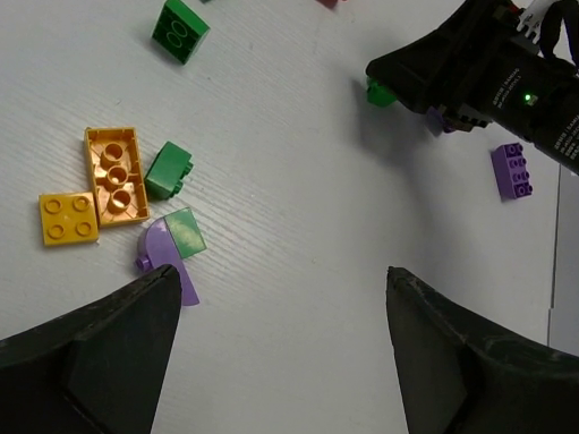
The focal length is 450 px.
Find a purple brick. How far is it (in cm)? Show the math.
Location: (508, 160)
Endpoints: (505, 146), (518, 197)
Size in pixels = sqrt((518 - 505)**2 + (197 - 146)**2) = 53 px
True size ~ 6.0 cm
Depth = focal length * true size / size in pixels = 450 * 6.0 / 53 = 50.9 cm
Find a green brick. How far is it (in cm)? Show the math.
Location: (181, 222)
Endpoints: (176, 212), (194, 254)
Size in pixels = sqrt((194 - 176)**2 + (254 - 212)**2) = 46 px
True size ~ 3.1 cm
Depth = focal length * true size / size in pixels = 450 * 3.1 / 46 = 30.3 cm
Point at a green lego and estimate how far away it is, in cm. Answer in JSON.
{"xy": [181, 30], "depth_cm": 31.8}
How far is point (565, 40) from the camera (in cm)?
62.0
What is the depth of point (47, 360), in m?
0.073
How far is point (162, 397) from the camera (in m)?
0.312
